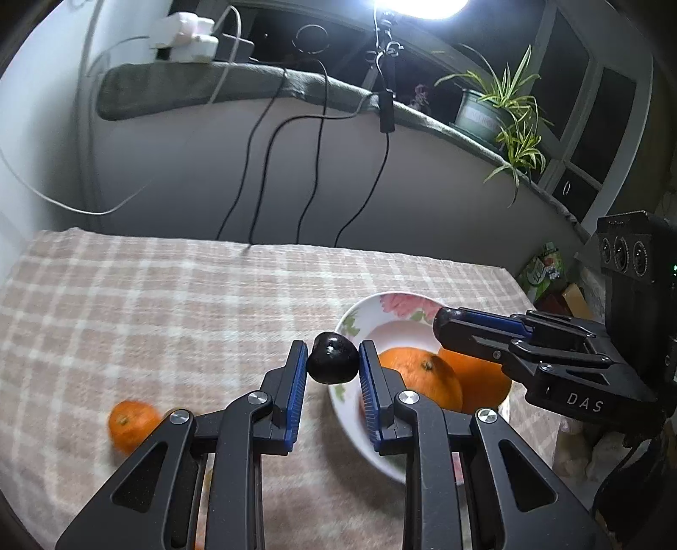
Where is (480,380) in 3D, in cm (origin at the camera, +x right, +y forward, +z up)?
(10.4, 15.9, -7.6)

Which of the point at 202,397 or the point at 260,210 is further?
the point at 260,210

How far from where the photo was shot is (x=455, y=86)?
1.488 feet

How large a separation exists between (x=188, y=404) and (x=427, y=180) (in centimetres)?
47.3

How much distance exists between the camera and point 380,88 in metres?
0.322

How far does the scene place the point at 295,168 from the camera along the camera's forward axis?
1.215ft

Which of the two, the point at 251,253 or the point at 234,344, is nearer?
the point at 234,344

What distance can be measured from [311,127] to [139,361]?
0.351m

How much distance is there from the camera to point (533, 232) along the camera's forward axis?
2.022 ft

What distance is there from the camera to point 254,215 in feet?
1.317

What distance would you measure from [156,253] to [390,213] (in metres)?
0.387

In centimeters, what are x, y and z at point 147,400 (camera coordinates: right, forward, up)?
(-13.1, 12.7, -8.5)

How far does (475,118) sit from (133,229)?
2.331 feet

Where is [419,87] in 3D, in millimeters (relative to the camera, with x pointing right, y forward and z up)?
(351, 872, 812)

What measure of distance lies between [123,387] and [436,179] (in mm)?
524

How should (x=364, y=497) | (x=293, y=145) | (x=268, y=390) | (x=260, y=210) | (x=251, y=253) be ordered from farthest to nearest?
(x=260, y=210), (x=293, y=145), (x=251, y=253), (x=364, y=497), (x=268, y=390)

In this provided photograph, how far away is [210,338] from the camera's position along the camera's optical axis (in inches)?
7.22

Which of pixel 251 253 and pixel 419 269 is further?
pixel 419 269

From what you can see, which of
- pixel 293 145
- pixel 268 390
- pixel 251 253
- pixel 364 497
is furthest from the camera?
pixel 293 145

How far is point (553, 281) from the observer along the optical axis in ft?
2.039

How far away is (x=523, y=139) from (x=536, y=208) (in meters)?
0.320

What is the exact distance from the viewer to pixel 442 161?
1.353ft

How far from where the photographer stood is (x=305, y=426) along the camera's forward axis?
0.519 ft
